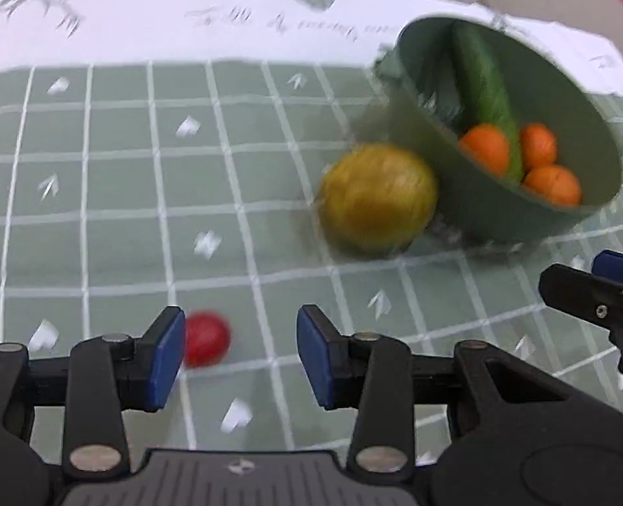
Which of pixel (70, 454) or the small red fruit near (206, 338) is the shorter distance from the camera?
Pixel (70, 454) is the nearer one.
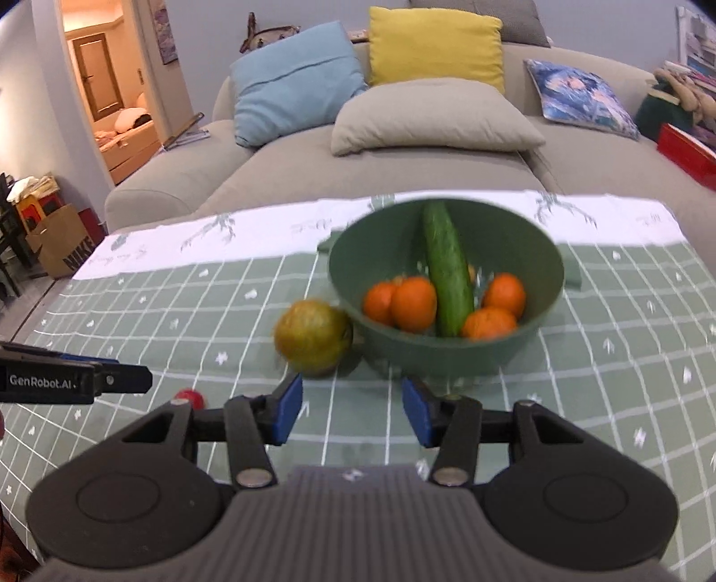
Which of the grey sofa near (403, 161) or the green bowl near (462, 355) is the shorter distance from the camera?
The green bowl is the nearer one.
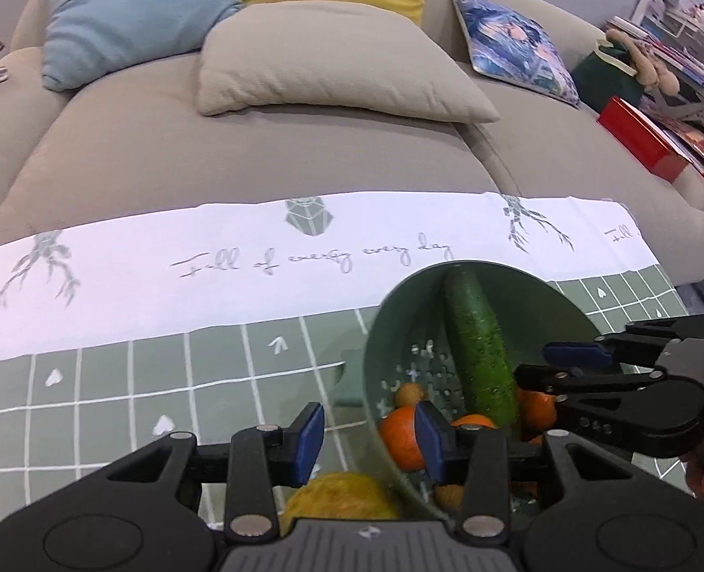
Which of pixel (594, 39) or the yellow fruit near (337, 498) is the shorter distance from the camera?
The yellow fruit near (337, 498) is the nearer one.
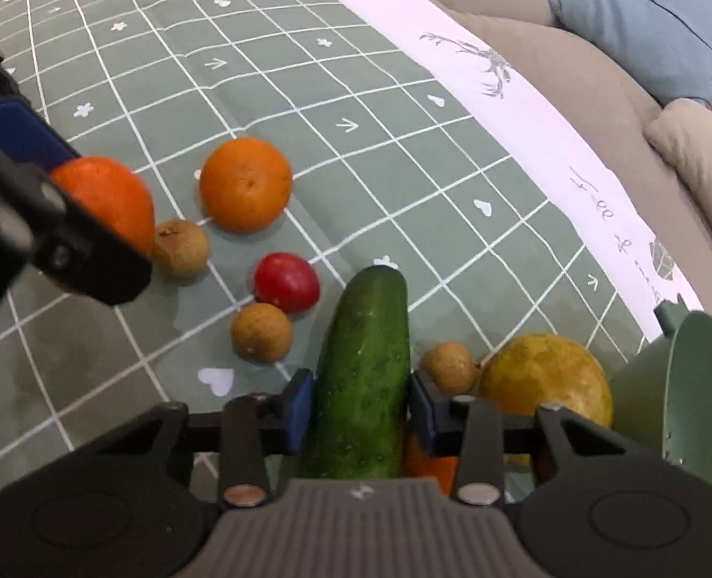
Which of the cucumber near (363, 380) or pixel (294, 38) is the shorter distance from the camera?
The cucumber near (363, 380) is the nearer one.
